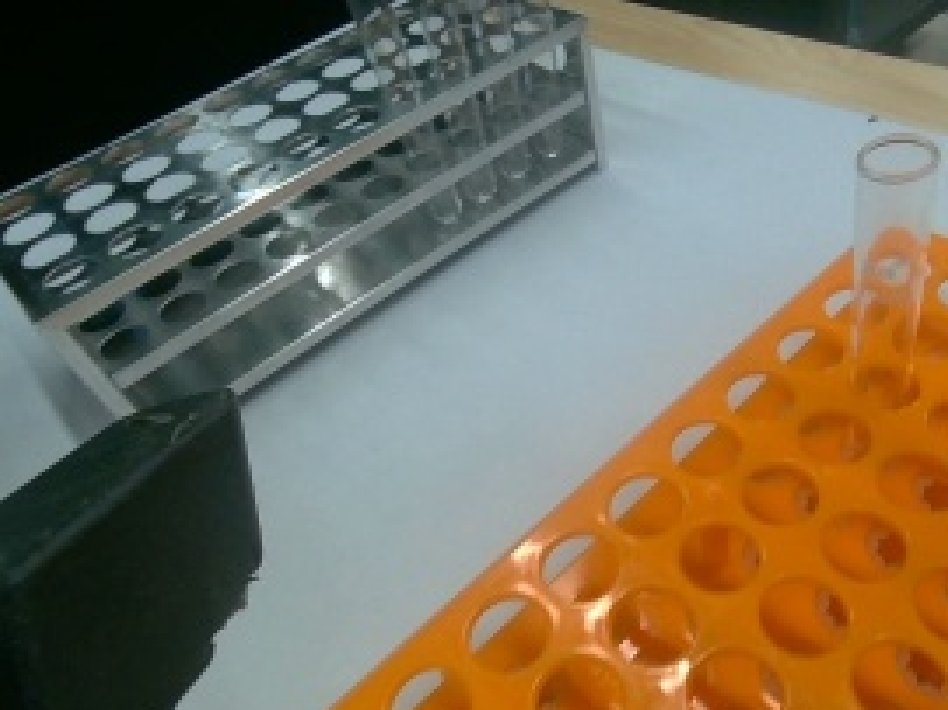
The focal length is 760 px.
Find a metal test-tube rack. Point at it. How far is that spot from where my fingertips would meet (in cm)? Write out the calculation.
Where the fingertips would meet: at (632, 463), depth ≈ 11.2 cm
Metal test-tube rack: at (278, 166), depth ≈ 27.8 cm
Ahead = object depth - fingertip depth = 27.8 - 11.2 = 16.6 cm
Right of the fingertips ≈ -11.7 cm
Down from the fingertips ≈ -9.9 cm
Distance = √(ahead² + right² + down²) = √(16.6² + (-11.7)² + (-9.9)²) = 22.6 cm
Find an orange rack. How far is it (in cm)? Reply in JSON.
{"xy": [757, 655], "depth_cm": 15.5}
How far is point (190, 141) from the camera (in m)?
0.302
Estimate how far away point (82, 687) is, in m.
0.060
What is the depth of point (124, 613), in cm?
6.5
